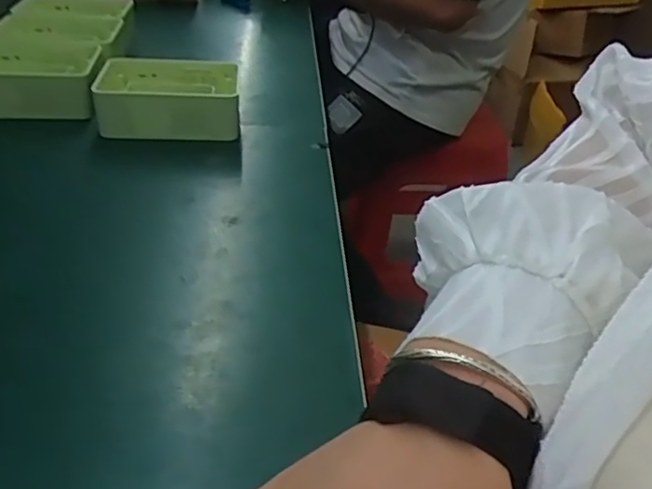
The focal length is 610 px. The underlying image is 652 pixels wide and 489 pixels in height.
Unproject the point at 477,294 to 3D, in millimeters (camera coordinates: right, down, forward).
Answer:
(64, 21, 261)

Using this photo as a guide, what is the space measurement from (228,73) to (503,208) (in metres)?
0.470

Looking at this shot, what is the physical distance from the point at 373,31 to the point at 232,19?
0.268 m

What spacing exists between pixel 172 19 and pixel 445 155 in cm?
59.6

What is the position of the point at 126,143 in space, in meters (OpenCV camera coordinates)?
(-0.197, -0.099, 0.605)

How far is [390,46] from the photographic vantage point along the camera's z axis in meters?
1.135

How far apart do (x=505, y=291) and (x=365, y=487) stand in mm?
103

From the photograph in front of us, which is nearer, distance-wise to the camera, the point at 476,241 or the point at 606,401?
the point at 606,401

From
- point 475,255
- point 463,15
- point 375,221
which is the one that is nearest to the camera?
point 475,255

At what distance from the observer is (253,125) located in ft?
2.185

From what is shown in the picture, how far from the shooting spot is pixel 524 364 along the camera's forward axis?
0.765 feet

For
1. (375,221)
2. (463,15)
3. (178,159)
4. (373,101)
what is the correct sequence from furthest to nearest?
(375,221) > (373,101) > (463,15) > (178,159)

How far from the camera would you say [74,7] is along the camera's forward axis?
2.853 ft

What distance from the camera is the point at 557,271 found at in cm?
25.9

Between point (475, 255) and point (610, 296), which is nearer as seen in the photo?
point (610, 296)

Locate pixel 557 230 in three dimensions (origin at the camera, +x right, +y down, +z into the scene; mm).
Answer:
(101, -6, 269)

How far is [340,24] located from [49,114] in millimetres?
745

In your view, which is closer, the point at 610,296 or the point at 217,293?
the point at 610,296

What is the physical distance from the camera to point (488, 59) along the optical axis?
1.188 metres

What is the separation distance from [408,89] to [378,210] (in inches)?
11.22

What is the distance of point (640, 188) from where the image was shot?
0.280 meters

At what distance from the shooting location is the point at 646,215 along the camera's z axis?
0.280m

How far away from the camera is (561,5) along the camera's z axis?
7.198 feet
